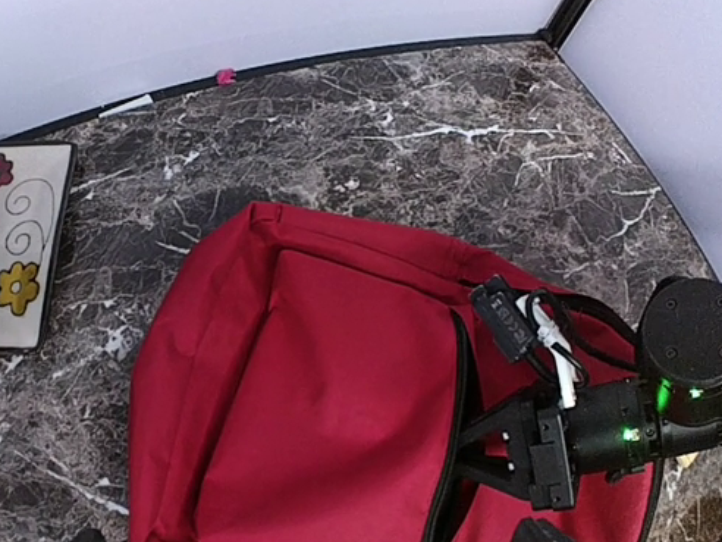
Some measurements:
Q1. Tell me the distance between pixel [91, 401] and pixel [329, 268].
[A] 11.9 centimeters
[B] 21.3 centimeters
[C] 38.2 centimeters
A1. B

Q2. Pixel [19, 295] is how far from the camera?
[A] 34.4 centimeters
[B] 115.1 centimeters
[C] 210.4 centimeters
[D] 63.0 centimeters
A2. A

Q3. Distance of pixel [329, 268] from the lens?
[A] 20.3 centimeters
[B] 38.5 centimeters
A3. B

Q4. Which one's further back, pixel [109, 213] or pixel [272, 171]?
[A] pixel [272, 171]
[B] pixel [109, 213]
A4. A

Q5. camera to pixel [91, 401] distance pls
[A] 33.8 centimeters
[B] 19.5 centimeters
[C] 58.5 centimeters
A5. A

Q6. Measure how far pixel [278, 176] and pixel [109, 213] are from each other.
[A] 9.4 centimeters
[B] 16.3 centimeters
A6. B

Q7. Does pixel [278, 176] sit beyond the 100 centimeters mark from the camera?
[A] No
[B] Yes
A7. A

